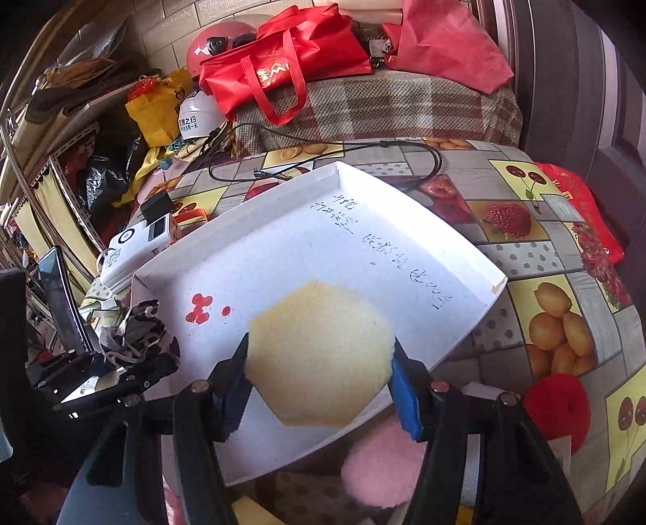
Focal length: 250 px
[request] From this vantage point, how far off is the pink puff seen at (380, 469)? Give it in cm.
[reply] The camera is 9.9 centimetres from the pink puff seen at (380, 469).
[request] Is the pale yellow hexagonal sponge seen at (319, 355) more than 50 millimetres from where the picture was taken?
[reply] Yes.
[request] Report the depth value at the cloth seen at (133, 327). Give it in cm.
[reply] The depth is 14.2 centimetres.
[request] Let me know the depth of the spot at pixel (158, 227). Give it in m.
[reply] Roughly 0.306 metres from the viewpoint.
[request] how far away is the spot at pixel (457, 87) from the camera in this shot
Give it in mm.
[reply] About 367 millimetres.
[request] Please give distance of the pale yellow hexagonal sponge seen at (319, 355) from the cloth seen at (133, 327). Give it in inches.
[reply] Around 5.6 inches, point to point.
